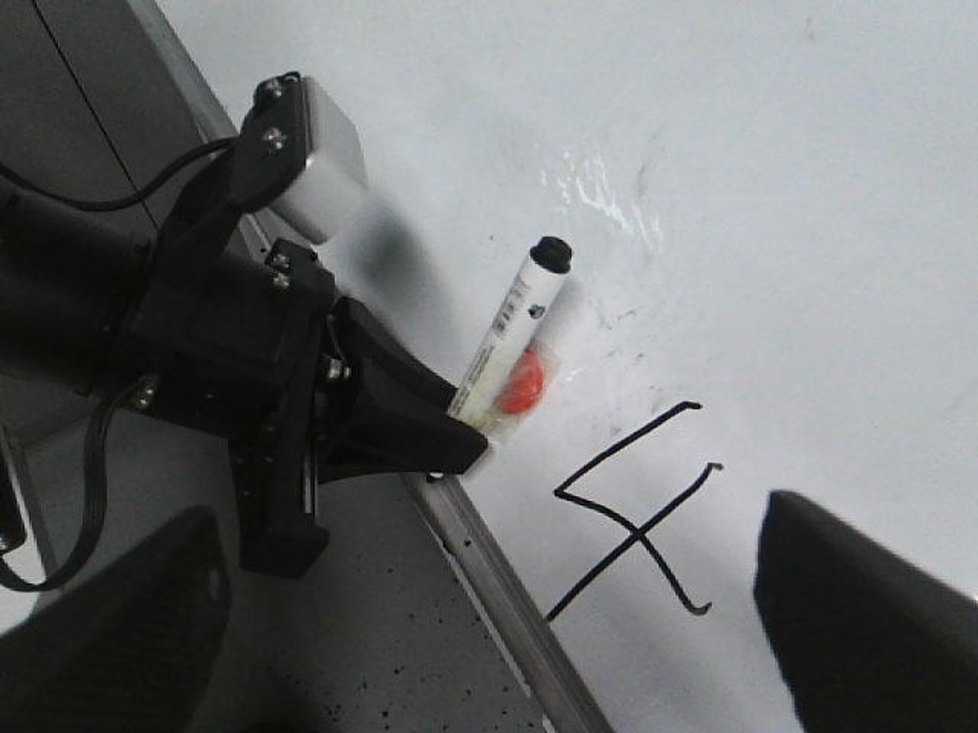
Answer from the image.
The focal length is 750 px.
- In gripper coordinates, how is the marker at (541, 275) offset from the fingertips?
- 1.8 centimetres right, 0.3 centimetres up and 15.9 centimetres forward
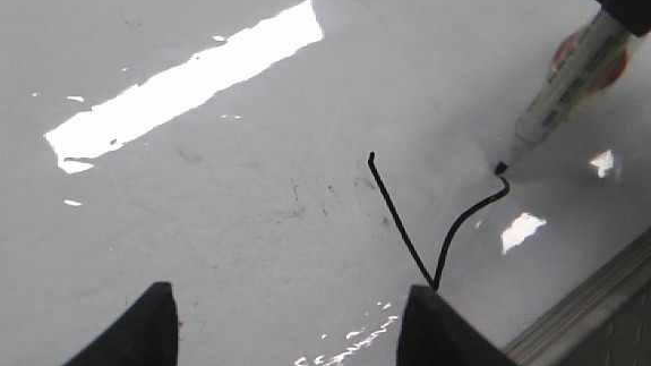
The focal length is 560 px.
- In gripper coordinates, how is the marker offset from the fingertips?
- 12.7 centimetres right, 3.1 centimetres up and 13.4 centimetres forward
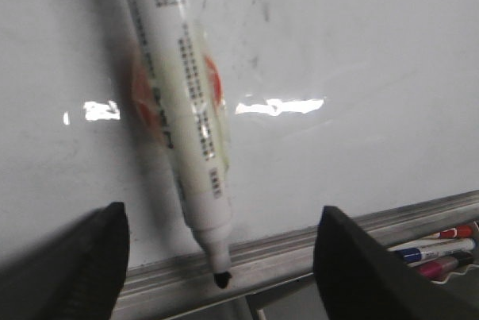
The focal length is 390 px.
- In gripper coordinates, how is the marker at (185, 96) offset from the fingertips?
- 1.0 centimetres left, 4.0 centimetres up and 0.5 centimetres forward
